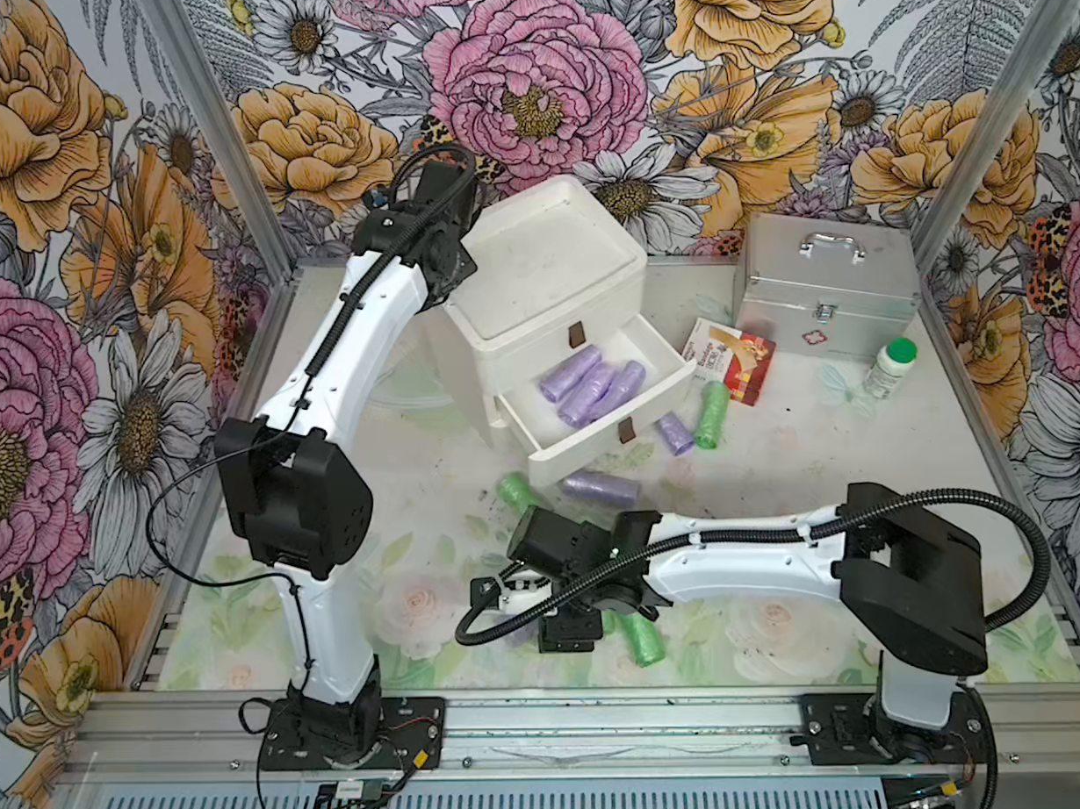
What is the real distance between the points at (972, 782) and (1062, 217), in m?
0.711
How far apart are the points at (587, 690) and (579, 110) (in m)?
0.805
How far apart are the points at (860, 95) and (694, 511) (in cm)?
67.5
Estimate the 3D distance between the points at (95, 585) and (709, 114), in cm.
104.0
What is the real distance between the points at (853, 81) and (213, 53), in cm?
94.5
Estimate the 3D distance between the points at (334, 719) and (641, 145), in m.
0.874
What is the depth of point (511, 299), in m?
0.866
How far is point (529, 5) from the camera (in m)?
0.921
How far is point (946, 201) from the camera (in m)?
1.154
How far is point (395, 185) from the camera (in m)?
0.761
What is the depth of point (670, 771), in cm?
74.1
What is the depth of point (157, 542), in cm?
90.6
